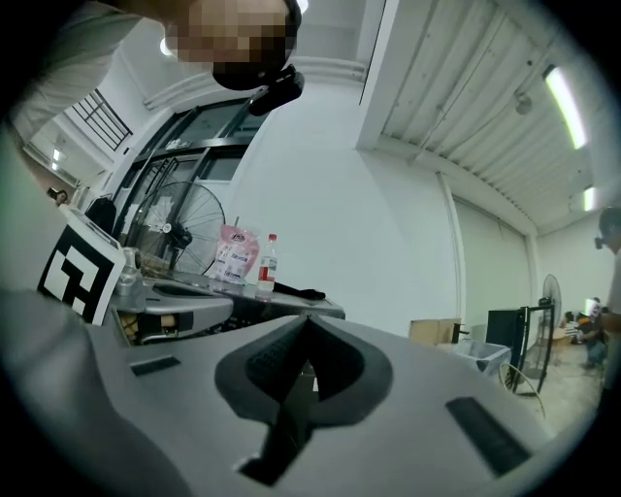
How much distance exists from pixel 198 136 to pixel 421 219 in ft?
13.045

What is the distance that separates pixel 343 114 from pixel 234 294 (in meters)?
2.407

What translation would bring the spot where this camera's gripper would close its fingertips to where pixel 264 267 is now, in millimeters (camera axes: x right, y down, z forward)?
(-167, 26, 420)

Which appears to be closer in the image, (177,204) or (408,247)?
(408,247)

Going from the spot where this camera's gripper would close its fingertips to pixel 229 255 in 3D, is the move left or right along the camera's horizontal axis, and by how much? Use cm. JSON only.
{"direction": "left", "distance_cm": 33.7}

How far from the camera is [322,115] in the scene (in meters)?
1.554

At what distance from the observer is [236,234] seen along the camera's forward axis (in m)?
0.612

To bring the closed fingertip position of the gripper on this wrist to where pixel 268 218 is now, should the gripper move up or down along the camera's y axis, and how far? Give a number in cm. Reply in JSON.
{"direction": "up", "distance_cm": 26.9}

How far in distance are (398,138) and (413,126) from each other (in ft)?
0.759

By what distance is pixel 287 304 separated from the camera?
260 mm

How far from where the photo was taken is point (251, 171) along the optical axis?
124.9cm

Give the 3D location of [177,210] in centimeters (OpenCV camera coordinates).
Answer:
(-145.3, -39.1, 123.6)

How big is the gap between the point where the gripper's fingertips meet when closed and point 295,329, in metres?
0.016

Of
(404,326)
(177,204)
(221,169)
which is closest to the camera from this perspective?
(404,326)

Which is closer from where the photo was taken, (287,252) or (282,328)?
(282,328)

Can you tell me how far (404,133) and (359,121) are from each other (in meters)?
0.557

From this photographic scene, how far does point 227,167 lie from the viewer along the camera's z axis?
1.792m

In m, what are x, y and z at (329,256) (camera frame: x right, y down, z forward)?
(0.132, 0.077, 1.058)

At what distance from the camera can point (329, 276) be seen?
1.023m

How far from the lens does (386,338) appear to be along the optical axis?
0.072 m

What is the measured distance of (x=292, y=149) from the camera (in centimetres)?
133.9

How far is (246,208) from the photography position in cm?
114.4

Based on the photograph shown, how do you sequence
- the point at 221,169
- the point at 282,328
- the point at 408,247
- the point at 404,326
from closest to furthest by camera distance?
the point at 282,328, the point at 404,326, the point at 408,247, the point at 221,169

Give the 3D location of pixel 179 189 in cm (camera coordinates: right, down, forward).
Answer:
(-150.6, -64.3, 127.2)

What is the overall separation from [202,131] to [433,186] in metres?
4.139

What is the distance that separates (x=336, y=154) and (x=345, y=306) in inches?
54.99
